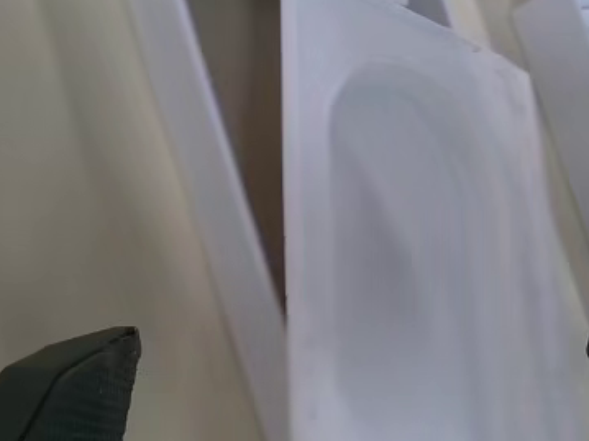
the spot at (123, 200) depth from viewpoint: 144 millimetres
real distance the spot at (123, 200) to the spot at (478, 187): 93 millimetres
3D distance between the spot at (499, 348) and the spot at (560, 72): 167 millimetres
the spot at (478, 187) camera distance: 176 millimetres
